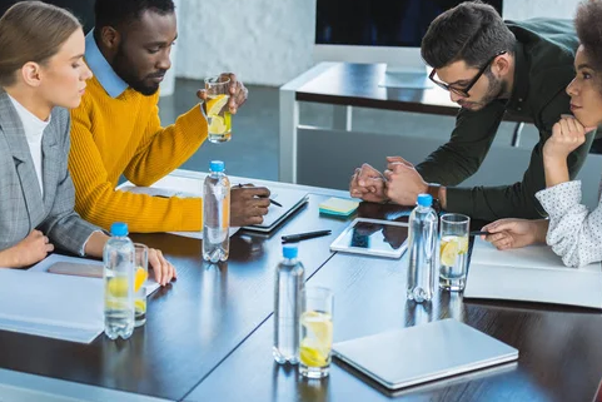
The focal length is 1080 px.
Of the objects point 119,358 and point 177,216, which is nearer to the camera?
point 119,358

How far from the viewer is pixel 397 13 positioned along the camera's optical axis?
146 inches

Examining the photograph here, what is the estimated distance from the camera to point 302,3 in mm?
6507

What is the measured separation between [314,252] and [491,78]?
68 cm

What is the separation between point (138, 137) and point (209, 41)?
13.9ft

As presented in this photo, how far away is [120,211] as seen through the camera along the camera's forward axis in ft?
7.41

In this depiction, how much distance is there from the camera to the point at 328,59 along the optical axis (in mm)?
3766

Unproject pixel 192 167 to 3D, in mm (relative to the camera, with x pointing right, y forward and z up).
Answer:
(-506, 5037, 157)

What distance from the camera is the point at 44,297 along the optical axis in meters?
1.85

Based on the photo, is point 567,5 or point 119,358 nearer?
point 119,358

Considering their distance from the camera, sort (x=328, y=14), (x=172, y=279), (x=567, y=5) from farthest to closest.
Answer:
(x=567, y=5), (x=328, y=14), (x=172, y=279)

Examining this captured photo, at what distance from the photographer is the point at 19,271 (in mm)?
1937

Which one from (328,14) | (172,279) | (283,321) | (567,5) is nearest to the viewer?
(283,321)

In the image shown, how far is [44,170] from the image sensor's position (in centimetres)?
210

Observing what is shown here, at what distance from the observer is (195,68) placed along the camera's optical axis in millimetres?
6859

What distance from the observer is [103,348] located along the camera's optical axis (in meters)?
1.70

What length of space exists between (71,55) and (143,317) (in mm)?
568

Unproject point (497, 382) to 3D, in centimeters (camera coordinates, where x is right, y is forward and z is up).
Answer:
(30, 163, -27)

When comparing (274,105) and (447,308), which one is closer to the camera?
(447,308)

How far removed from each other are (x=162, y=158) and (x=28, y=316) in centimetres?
93

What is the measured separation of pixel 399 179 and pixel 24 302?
3.31 ft

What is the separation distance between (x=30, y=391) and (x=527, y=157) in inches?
95.1

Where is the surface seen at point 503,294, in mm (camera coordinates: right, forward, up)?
(371, 1970, -172)
